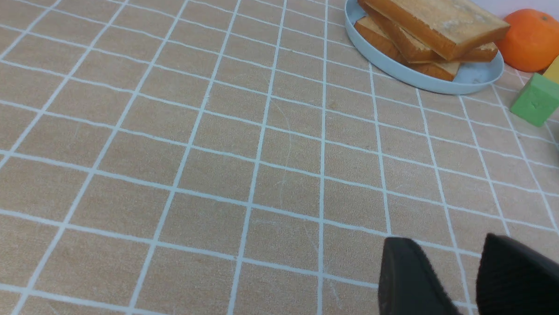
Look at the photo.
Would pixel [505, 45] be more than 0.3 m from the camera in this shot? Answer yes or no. yes
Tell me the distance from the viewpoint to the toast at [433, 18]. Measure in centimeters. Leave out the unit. 42.0
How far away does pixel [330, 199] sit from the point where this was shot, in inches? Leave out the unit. 11.3
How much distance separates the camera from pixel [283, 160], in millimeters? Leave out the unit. 301
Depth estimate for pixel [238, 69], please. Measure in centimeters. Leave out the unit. 36.3
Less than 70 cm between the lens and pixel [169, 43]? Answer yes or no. yes
